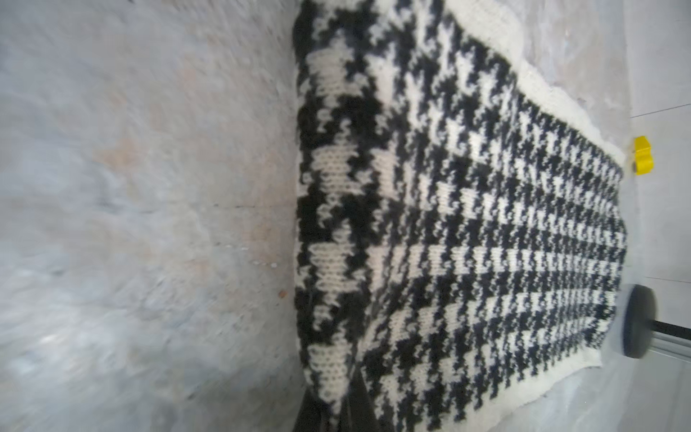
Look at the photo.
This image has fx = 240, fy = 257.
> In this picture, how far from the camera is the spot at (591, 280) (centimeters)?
The spot at (591, 280) sits 28.9 centimeters from the camera.
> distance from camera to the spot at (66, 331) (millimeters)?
From where the picture was taken, the spot at (66, 331) is about 69 millimeters away.
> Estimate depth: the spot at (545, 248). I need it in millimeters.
Seen from the camera, the spot at (545, 248) lies at a depth of 204 millimeters.
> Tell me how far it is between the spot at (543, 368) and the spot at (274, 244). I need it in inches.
The distance of the spot at (543, 368) from the spot at (274, 244) is about 11.3 inches.
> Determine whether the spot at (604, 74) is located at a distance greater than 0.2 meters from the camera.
yes
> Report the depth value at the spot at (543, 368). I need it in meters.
Looking through the camera, the spot at (543, 368) is about 0.231 meters away.
